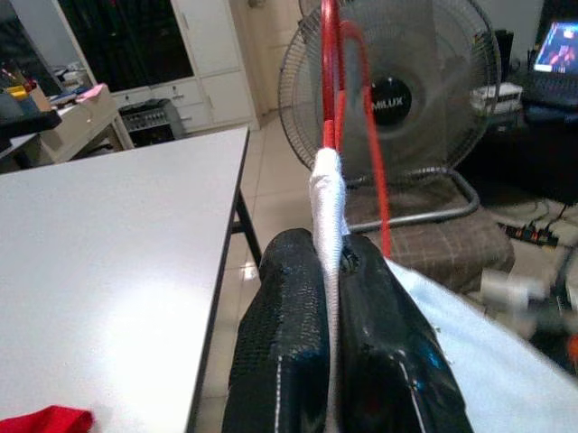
For the floor fan at (406, 91) and point (194, 305), which is farther from the camera? Reply in plain English. The floor fan at (406, 91) is farther.
For point (66, 263) and point (273, 310), which is farther from the camera? Reply in plain English. Point (66, 263) is farther.
For point (122, 254) and point (102, 162), which is farther from the camera? Reply in plain English. Point (102, 162) is farther.
